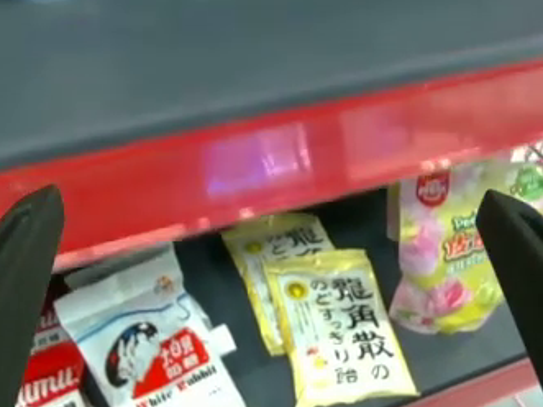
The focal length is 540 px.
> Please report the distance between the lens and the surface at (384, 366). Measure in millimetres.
about 581 millimetres
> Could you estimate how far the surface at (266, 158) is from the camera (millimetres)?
about 224 millimetres
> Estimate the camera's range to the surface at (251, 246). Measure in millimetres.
about 680 millimetres
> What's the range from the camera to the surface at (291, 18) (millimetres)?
about 278 millimetres
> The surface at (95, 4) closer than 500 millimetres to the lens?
yes
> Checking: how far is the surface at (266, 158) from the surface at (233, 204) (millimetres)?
about 23 millimetres
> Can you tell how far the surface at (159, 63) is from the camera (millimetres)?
about 243 millimetres
